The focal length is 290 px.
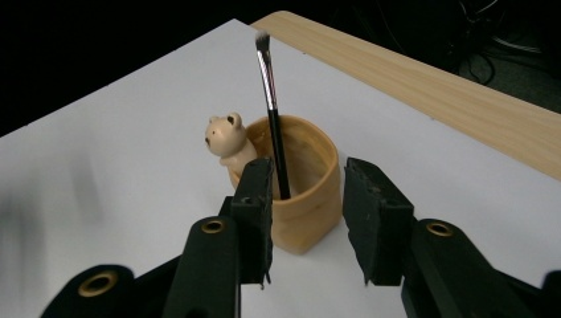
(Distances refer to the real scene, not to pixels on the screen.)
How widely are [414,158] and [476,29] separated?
4.595 ft

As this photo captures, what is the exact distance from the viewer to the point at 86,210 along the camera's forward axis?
298mm

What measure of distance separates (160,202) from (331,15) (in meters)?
1.289

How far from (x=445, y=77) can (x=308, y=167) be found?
0.794 feet

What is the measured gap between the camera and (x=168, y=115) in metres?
0.375

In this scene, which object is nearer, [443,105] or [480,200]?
[480,200]

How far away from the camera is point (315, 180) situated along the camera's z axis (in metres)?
0.229

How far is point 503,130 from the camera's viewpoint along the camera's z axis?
283mm

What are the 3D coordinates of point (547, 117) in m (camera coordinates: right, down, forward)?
(0.265, -0.041, 0.284)

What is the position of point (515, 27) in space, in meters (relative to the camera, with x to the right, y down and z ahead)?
(1.107, -0.619, 1.345)

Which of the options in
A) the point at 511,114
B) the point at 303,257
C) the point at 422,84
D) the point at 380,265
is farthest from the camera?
the point at 422,84

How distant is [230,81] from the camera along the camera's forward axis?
0.396 m

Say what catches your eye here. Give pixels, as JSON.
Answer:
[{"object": "tan cup", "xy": [301, 192]}, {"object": "dark-handled makeup brush", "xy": [270, 111]}]

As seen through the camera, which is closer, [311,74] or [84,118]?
[311,74]

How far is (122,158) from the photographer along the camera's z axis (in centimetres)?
34.0

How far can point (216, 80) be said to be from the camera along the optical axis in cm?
40.7

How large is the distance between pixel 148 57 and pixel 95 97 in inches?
5.89

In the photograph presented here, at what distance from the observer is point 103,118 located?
0.405 m
